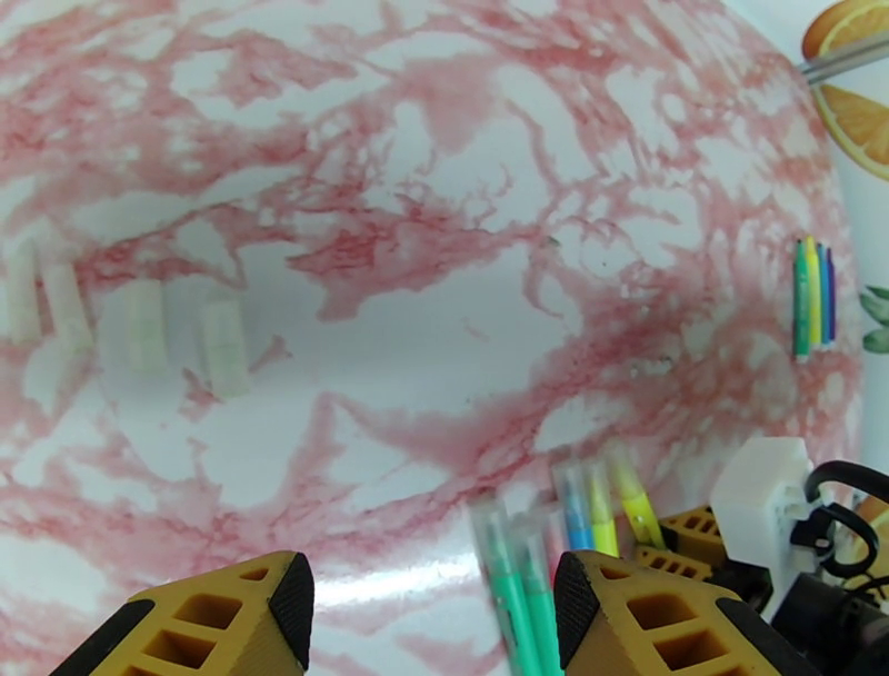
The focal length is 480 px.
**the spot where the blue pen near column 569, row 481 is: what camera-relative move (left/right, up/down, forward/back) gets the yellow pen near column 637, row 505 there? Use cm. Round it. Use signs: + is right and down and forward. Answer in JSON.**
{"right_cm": -5, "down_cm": -2, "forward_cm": -2}

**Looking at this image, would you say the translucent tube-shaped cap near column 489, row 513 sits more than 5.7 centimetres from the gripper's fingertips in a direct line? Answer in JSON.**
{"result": true}

